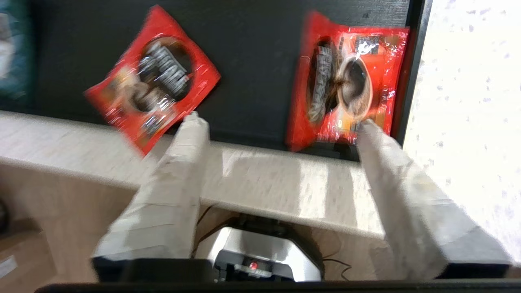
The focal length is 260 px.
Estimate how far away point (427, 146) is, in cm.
14.8
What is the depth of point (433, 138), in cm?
14.6
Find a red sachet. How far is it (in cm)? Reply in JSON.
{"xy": [163, 76], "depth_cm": 17.4}
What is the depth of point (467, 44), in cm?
13.4
